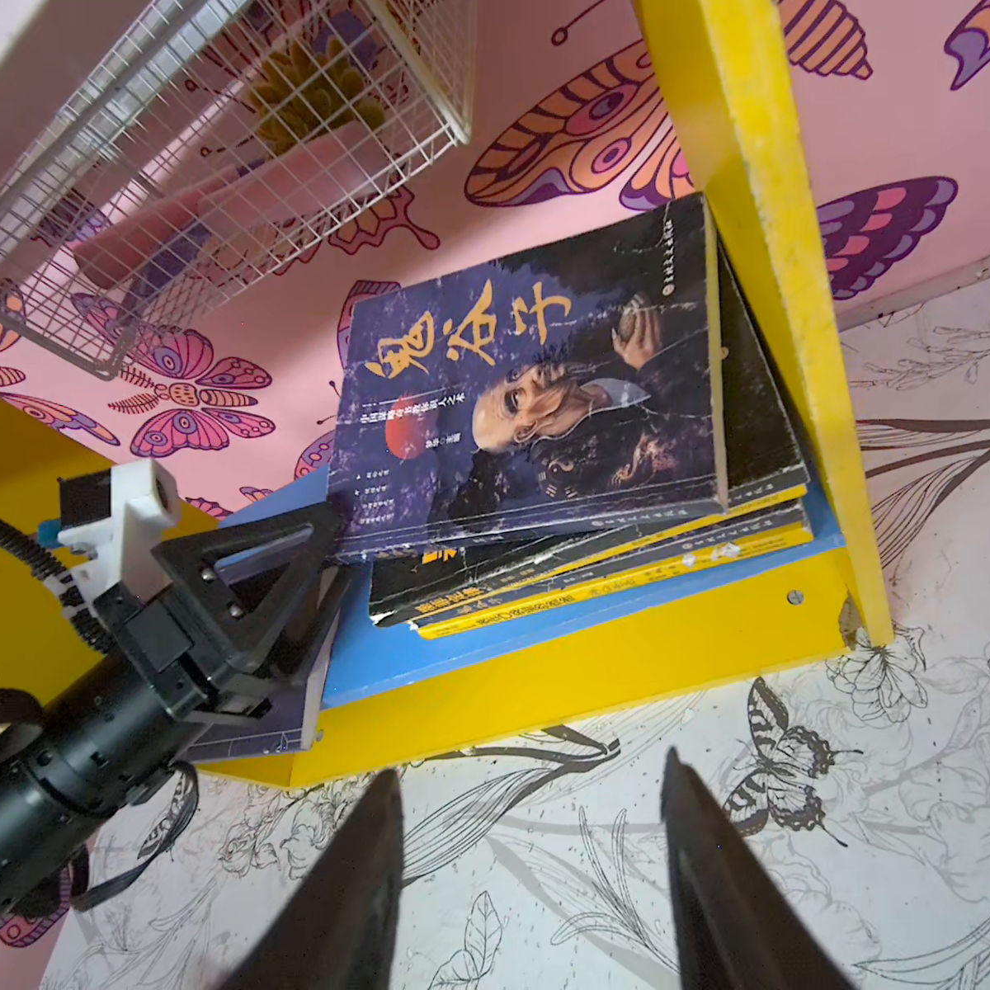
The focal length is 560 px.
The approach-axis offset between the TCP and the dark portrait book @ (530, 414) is 178 mm.
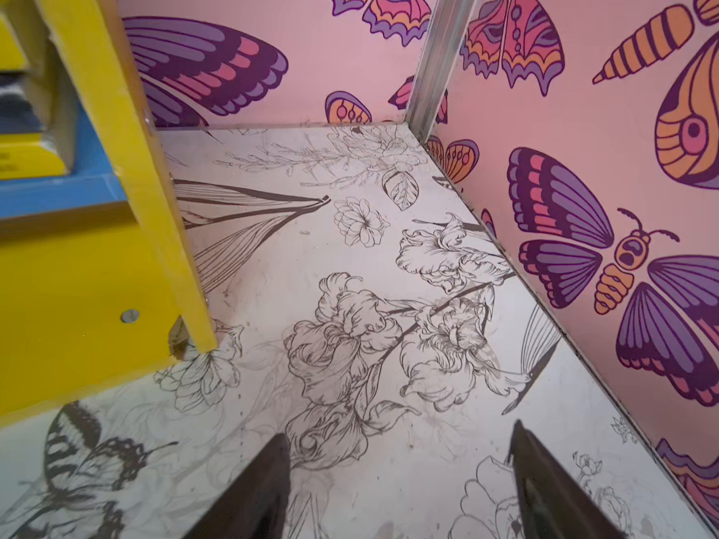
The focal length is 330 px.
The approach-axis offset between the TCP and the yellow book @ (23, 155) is 40 mm.
